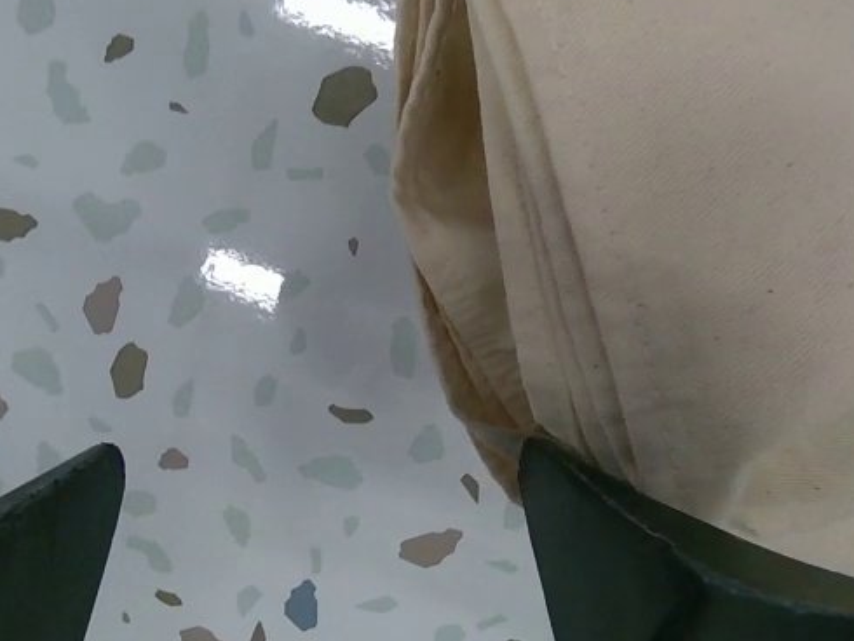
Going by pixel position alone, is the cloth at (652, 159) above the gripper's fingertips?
Yes.

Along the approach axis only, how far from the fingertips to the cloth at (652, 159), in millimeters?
Looking down the gripper's axis, the fingertips are behind the cloth at (652, 159) by 21 mm.

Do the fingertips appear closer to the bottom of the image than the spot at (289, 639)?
No.

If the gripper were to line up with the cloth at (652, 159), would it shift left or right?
Compared with the jaws, the cloth at (652, 159) is off to the right.

